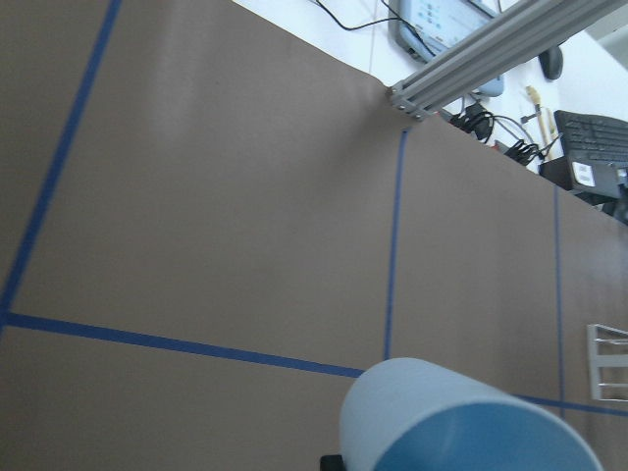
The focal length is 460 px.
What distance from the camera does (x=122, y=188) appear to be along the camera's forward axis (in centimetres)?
42.3

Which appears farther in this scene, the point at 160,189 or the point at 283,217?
the point at 283,217

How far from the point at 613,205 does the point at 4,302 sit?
4.256 ft

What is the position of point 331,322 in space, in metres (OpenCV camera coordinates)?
(0.019, 0.096, 0.522)

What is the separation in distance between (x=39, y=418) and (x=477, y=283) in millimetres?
570

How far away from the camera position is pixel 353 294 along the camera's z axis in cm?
54.8

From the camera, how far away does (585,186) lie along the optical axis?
3.352 ft

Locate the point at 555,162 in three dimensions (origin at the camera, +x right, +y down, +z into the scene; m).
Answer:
(0.544, -0.171, 1.027)

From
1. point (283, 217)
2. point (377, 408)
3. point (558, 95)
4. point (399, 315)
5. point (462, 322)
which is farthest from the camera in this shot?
point (558, 95)

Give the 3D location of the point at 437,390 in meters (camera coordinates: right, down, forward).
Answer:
(0.046, 0.057, 0.170)

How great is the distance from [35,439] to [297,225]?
31.2 cm

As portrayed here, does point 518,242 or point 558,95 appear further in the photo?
point 558,95

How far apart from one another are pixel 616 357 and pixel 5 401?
0.880 m

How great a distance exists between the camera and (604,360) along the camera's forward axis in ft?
2.618

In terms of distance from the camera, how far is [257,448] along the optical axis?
1.453 ft

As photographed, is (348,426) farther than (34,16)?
No

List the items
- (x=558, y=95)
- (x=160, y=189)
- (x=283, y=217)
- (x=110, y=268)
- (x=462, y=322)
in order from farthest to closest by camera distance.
(x=558, y=95) → (x=462, y=322) → (x=283, y=217) → (x=160, y=189) → (x=110, y=268)

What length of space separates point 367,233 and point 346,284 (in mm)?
77

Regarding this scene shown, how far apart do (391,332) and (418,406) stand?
417 mm

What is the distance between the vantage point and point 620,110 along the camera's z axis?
140.0 centimetres

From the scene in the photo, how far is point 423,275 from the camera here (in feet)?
2.042

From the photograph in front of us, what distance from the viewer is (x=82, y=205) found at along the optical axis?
0.402 metres

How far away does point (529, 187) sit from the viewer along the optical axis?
2.690ft
